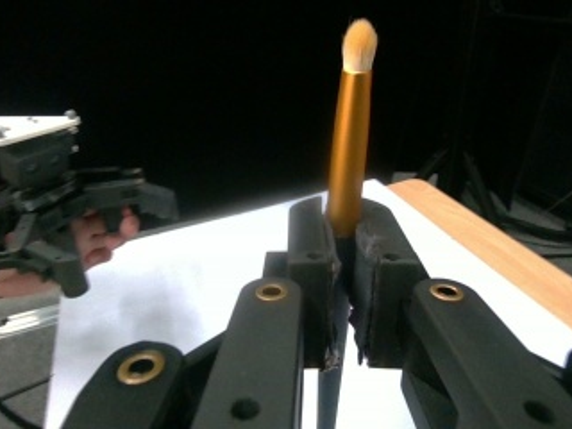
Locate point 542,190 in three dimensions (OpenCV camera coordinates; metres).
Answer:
(1.026, -0.097, 1.512)

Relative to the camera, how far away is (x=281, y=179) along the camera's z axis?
1.26 m

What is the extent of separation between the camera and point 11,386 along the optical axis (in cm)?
112.2

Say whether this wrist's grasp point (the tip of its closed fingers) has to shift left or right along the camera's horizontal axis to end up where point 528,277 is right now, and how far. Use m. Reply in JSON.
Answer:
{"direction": "right", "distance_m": 0.295}

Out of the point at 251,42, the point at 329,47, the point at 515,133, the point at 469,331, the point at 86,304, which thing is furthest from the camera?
the point at 515,133

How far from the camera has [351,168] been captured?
3.45 inches

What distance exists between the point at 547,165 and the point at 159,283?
4.989 ft

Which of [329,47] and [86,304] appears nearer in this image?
[86,304]

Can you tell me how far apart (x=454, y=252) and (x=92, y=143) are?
2.810ft

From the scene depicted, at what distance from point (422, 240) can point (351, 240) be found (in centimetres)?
47.1

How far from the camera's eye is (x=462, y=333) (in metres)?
0.06

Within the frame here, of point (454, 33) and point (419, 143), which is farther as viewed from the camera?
point (419, 143)

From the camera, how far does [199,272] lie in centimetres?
50.6

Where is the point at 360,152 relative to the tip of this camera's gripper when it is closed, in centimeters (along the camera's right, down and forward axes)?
(0.4, -2.0, -2.5)

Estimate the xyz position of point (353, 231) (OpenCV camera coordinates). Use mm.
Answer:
(16, 4, 93)

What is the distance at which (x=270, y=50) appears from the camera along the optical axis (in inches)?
41.55

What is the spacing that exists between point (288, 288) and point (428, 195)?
0.64m

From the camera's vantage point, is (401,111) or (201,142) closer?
(201,142)

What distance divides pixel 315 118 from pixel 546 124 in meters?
0.86

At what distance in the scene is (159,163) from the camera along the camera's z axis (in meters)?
1.05

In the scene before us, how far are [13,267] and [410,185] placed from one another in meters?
0.60

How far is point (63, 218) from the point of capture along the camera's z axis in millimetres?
320

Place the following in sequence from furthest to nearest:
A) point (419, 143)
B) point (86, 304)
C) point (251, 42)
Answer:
1. point (419, 143)
2. point (251, 42)
3. point (86, 304)

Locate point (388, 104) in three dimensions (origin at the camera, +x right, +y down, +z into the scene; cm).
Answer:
(37.1, -39.6, 138.4)

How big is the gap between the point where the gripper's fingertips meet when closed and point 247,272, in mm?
397

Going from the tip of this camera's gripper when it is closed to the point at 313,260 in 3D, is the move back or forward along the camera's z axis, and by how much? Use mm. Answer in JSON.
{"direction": "back", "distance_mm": 34}

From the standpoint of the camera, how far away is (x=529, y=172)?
1.51m
